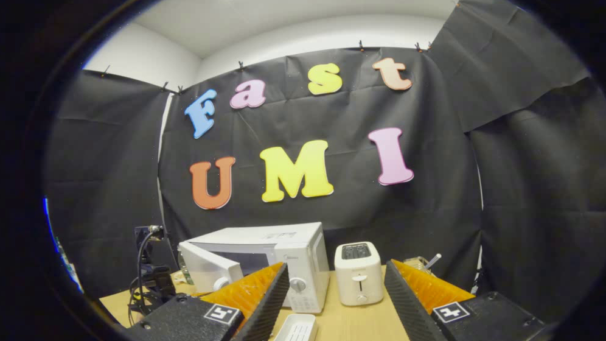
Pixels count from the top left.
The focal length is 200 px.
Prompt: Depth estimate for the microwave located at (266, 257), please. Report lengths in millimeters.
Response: 468 millimeters

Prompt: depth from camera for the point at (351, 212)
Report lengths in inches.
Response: 32.8 inches

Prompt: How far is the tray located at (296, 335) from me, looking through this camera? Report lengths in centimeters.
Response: 27.7 centimeters

